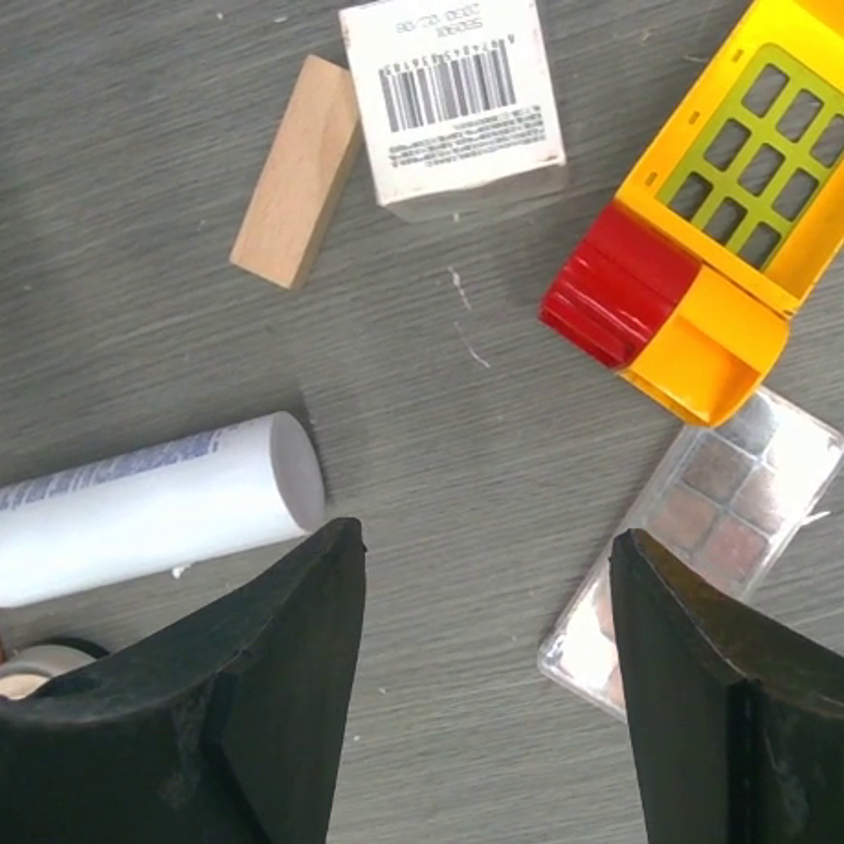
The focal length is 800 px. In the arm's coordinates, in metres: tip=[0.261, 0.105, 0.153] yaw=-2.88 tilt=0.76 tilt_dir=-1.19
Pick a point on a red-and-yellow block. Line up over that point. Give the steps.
Red-and-yellow block: pixel (751, 202)
Where the gripper would land: (532, 452)
Gap right in the picture: about 0.073 m
Gap up in the picture: about 0.086 m
Picture right, in the arm's axes = (cos(yaw), sin(yaw)) = (cos(-2.88), sin(-2.88)) = (-0.966, -0.259)
Picture up, in the arm's axes = (-sin(yaw), cos(yaw)) = (0.259, -0.966)
Move = gap right * picture right + gap up * picture up = 0.073 * (-0.966, -0.259) + 0.086 * (0.259, -0.966) = (-0.048, -0.102) m
New position = tip + move = (0.261, 0.105) + (-0.048, -0.102) = (0.213, 0.003) m
Length of the move = sqrt((-0.048)^2 + (-0.102)^2) = 0.113 m
Already lined up (within 0.02 m)? 0.113 >= 0.02, so no
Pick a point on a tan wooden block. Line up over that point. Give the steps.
Tan wooden block: pixel (299, 173)
Where the gripper would land: (532, 452)
Gap right in the picture: about -0.078 m
Gap up in the picture: about 0.096 m
Picture right, in the arm's axes = (cos(yaw), sin(yaw)) = (cos(-2.88), sin(-2.88)) = (-0.966, -0.259)
Picture up, in the arm's axes = (-sin(yaw), cos(yaw)) = (0.259, -0.966)
Move = gap right * picture right + gap up * picture up = -0.078 * (-0.966, -0.259) + 0.096 * (0.259, -0.966) = (0.100, -0.073) m
New position = tip + move = (0.261, 0.105) + (0.100, -0.073) = (0.361, 0.032) m
Length of the move = sqrt(0.100^2 + (-0.073)^2) = 0.124 m
Already lined up (within 0.02 m)? 0.124 >= 0.02, so no
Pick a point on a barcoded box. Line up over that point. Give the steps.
Barcoded box: pixel (452, 101)
Where the gripper would land: (532, 452)
Gap right in the picture: about -0.021 m
Gap up in the picture: about 0.108 m
Picture right, in the arm's axes = (cos(yaw), sin(yaw)) = (cos(-2.88), sin(-2.88)) = (-0.966, -0.259)
Picture up, in the arm's axes = (-sin(yaw), cos(yaw)) = (0.259, -0.966)
Move = gap right * picture right + gap up * picture up = -0.021 * (-0.966, -0.259) + 0.108 * (0.259, -0.966) = (0.048, -0.099) m
New position = tip + move = (0.261, 0.105) + (0.048, -0.099) = (0.309, 0.006) m
Length of the move = sqrt(0.048^2 + (-0.099)^2) = 0.110 m
Already lined up (within 0.02 m)? 0.110 >= 0.02, so no
